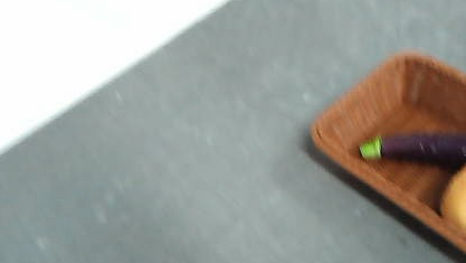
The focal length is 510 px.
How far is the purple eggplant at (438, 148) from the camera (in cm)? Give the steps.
True size ≈ 3.5 cm
Edges: (438, 133), (438, 162)
Apparent size = 162 − 133 = 29 px
Distance from the camera = focal length × true size / apparent size = 510 × 3.5 / 29 = 61.6 cm
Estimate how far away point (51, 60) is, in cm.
76.3
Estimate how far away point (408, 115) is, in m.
0.687
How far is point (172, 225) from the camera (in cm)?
65.4
